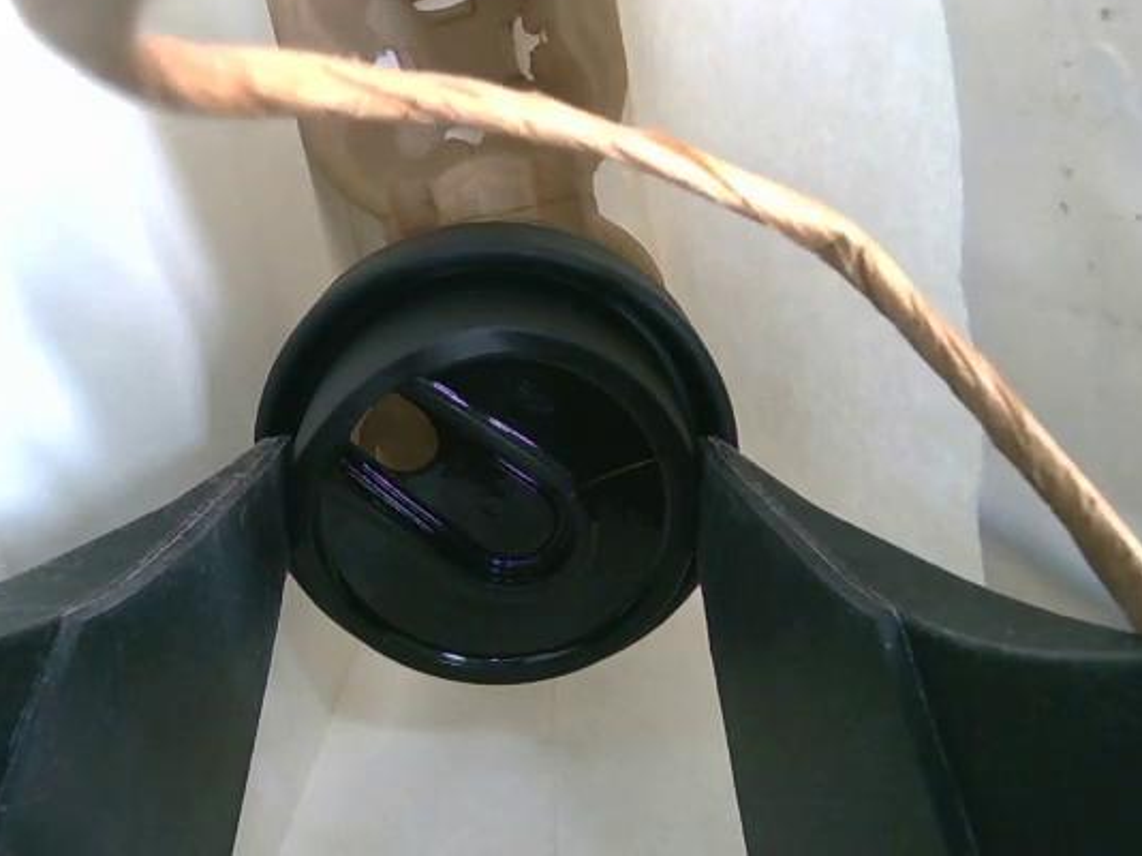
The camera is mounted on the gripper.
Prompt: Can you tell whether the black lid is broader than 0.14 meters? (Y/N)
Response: N.

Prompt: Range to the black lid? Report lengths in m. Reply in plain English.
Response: The range from the camera to the black lid is 0.146 meters.

